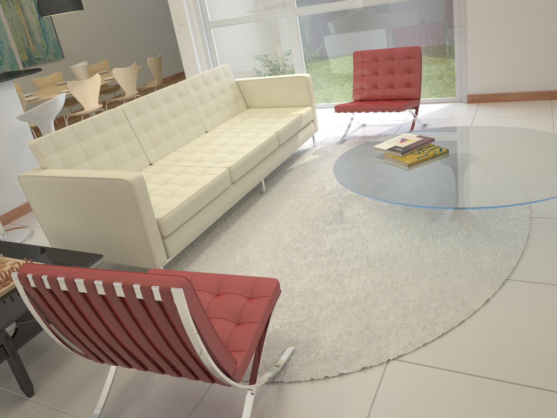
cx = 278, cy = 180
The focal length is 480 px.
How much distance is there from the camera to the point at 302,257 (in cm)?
297

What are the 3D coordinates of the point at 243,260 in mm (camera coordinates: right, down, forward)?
(-218, 504, 3037)

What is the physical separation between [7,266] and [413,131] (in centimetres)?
278

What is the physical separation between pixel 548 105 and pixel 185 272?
431 cm

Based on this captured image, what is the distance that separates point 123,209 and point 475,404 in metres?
1.98

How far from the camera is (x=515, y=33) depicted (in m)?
4.97

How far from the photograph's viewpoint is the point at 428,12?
17.4 ft

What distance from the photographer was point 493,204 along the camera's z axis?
238 centimetres

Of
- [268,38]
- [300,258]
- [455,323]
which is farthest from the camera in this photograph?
[268,38]

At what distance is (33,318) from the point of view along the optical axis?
224cm

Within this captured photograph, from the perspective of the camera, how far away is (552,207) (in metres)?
3.05

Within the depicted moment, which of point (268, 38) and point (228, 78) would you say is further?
point (268, 38)

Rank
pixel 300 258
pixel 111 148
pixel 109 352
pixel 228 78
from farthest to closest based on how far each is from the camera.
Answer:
pixel 228 78
pixel 111 148
pixel 300 258
pixel 109 352

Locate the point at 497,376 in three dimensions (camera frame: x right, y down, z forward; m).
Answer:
(0.87, 0.78, 1.92)

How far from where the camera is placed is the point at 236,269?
9.72 feet

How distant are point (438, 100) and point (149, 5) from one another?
7102 millimetres

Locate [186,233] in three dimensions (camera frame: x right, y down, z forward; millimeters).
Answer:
(-576, 334, 3024)

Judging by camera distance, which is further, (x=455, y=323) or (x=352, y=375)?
(x=455, y=323)

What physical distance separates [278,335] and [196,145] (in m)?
2.14

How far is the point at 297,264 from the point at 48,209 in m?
1.61

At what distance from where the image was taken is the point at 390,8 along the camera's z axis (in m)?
5.46

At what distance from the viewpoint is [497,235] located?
2.83 m

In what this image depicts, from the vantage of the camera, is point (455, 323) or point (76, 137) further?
point (76, 137)
